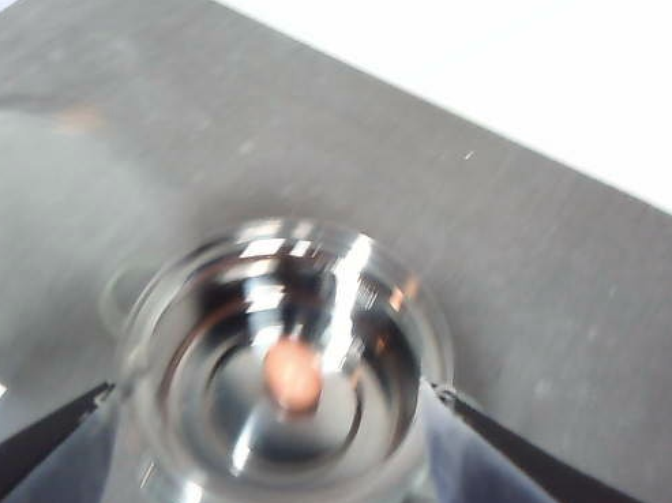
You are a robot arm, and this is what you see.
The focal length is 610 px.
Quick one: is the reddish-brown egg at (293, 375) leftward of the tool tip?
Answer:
Nope.
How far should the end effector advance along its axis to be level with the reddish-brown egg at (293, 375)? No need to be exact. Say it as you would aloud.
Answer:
Thirty-two centimetres.
